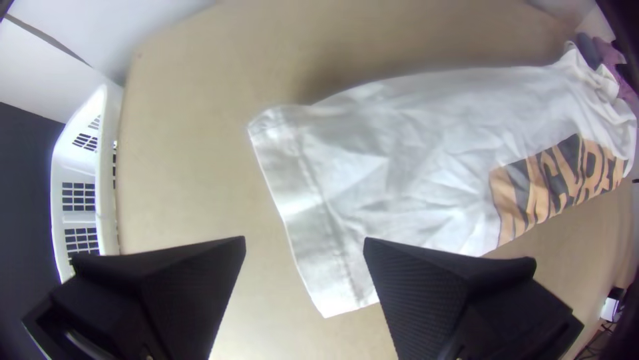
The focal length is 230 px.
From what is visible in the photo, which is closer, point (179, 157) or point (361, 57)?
point (361, 57)

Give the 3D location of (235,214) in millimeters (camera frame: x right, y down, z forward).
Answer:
(-62, 28, 204)

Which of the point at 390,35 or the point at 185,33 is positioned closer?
the point at 390,35

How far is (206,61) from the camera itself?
230 millimetres

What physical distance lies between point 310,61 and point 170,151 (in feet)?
0.59

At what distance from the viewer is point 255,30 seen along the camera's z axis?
223 millimetres

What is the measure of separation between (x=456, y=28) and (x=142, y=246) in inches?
18.40

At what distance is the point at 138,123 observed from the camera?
0.24 m

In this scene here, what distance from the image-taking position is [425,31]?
188mm

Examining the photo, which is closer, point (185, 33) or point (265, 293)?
point (265, 293)

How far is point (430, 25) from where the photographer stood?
0.615 ft

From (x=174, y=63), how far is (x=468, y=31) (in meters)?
0.38

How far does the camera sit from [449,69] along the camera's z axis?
0.591ft

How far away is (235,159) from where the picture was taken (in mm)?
209

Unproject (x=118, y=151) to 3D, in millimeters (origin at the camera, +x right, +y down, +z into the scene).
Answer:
(-264, -48, 247)

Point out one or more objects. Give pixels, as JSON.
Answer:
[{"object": "stitched hem", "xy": [303, 219]}]

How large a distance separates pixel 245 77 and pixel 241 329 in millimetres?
259

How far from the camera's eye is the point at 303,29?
0.695 ft
